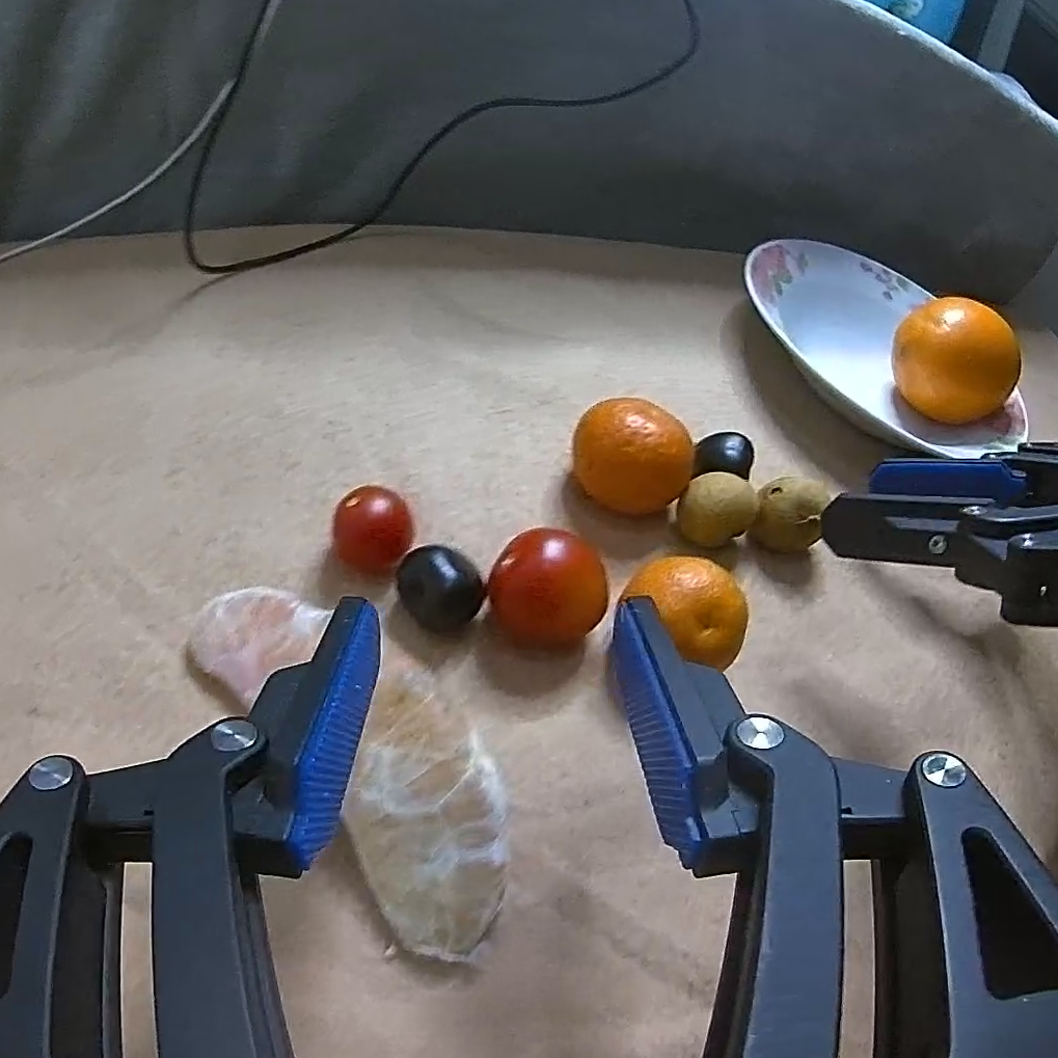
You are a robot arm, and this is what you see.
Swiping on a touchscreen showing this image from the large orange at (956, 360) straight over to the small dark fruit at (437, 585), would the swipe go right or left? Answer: Left.
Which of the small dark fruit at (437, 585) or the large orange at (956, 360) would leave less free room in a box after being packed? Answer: The large orange.
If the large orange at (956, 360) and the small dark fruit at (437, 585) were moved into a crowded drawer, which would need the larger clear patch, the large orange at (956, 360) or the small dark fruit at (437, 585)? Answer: The large orange.
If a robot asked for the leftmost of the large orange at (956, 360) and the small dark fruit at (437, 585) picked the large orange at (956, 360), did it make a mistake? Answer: Yes.
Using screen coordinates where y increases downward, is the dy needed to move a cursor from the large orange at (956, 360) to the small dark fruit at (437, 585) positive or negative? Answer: Positive.
